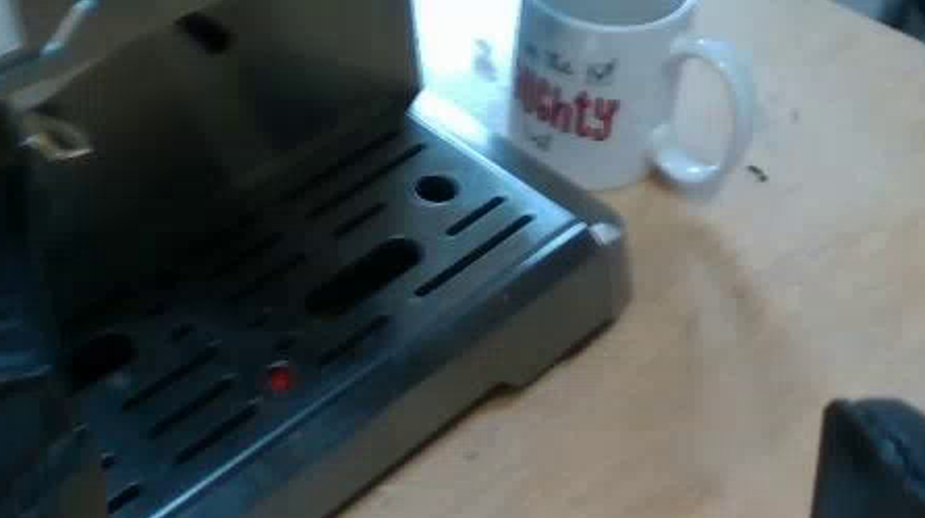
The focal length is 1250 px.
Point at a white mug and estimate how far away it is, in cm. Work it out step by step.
Pixel: (604, 42)
Edge pixels: (515, 63), (747, 63)
Span in the image = 747 - 515 = 232 px
True span ≈ 10.3 cm
Distance = focal length × true span / span in the image = 1250 × 10.3 / 232 = 55.5 cm
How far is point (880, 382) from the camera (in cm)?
52.0
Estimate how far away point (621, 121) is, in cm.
57.2
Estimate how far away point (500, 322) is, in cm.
46.9
